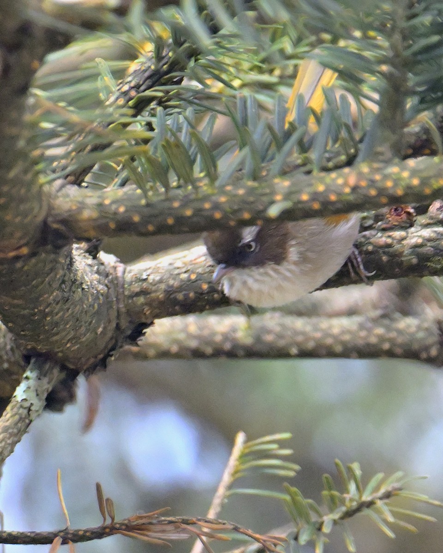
What's the range from the camera to the bird seen at x=285, y=244? [millimeters] Leave out the unit.
298
Quick check: how far is the bird seen at x=285, y=244 from the point at x=320, y=241? [millimeters] Leave out the unit.
13
distance camera the point at x=320, y=241
[millimeters] Leave out the unit.
293
How much distance separates the camera from the point at x=163, y=55? [millimeters] Leave out the unit.
207
So how much further back is the point at x=392, y=244 than the point at x=71, y=1, then? [millimeters] Leave out the unit.
114
Determine the distance from the point at x=71, y=1 to the point at x=163, y=55. [millimeters] Leave out the unit.
62
